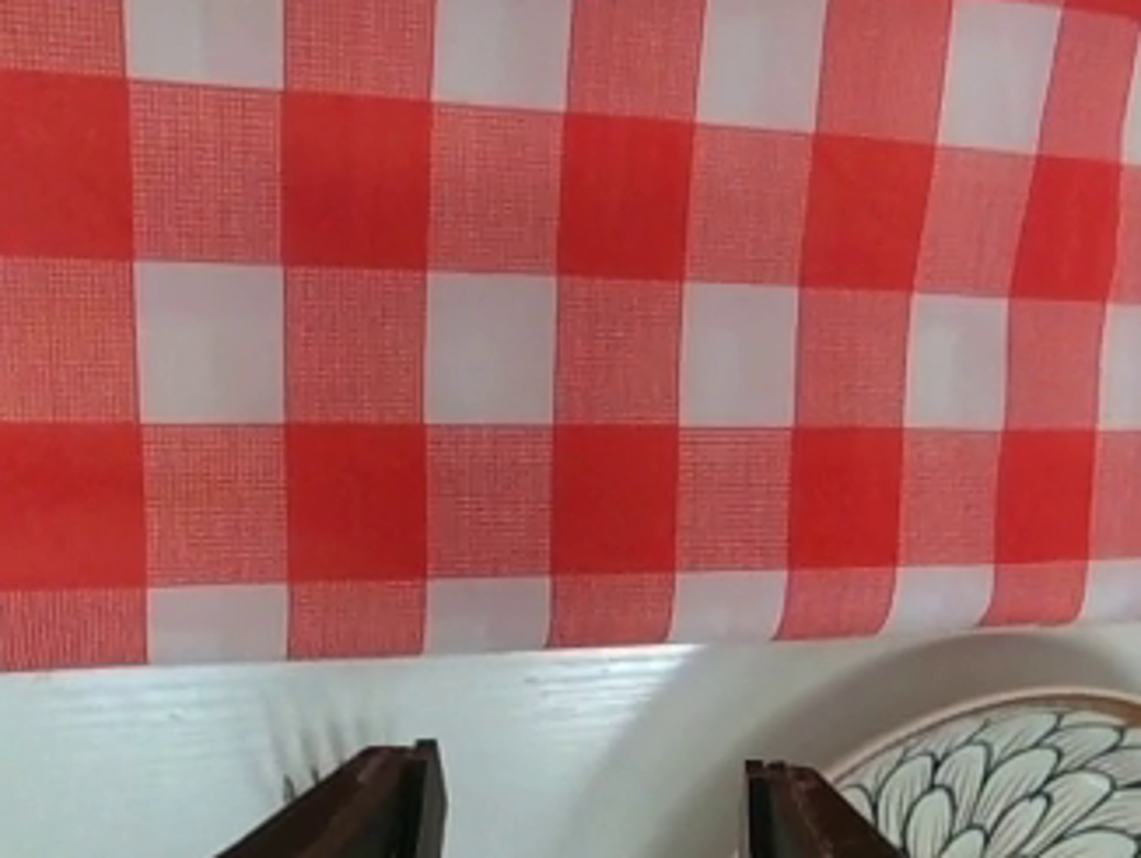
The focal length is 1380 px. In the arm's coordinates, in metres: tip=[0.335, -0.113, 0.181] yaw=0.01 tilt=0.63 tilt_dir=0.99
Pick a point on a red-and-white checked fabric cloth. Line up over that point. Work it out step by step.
Red-and-white checked fabric cloth: at (222, 218)
Where the gripper would land: (328, 459)
Offset right in the image ≈ -0.017 m
Offset up in the image ≈ 0.049 m
Image right, in the arm's axes = (cos(yaw), sin(yaw)) = (cos(0.01), sin(0.01)) = (1.000, 0.010)
Image up, in the arm's axes = (-sin(yaw), cos(yaw)) = (-0.010, 1.000)
Move = offset right * image right + offset up * image up = -0.017 * (1.000, 0.010) + 0.049 * (-0.010, 1.000) = (-0.017, 0.049) m
Goal = tip + move = (0.335, -0.113) + (-0.017, 0.049) = (0.318, -0.064) m
Length of the move = sqrt((-0.017)^2 + 0.049^2) = 0.052 m
Lined up already (within 0.02 m)? 0.052 >= 0.02, so no
